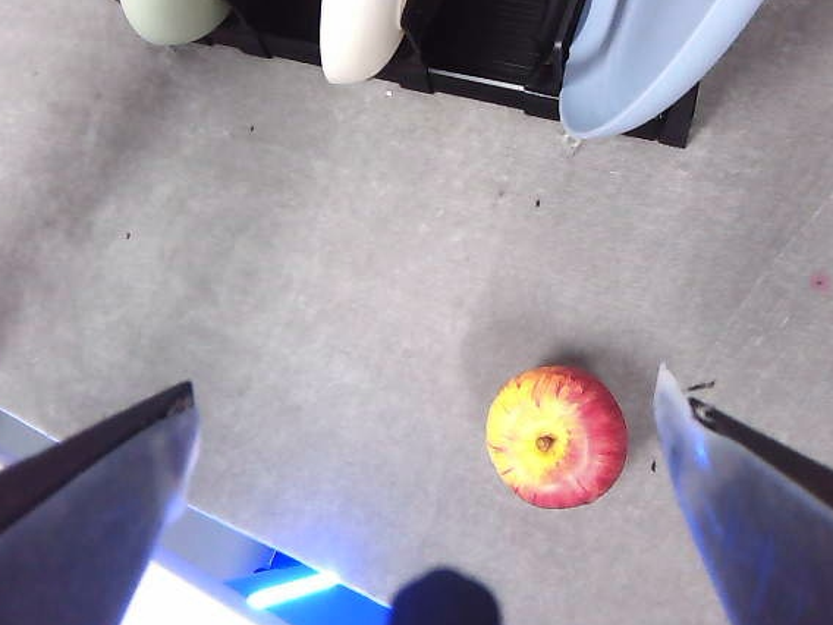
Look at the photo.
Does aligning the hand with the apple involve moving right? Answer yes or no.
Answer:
Yes.
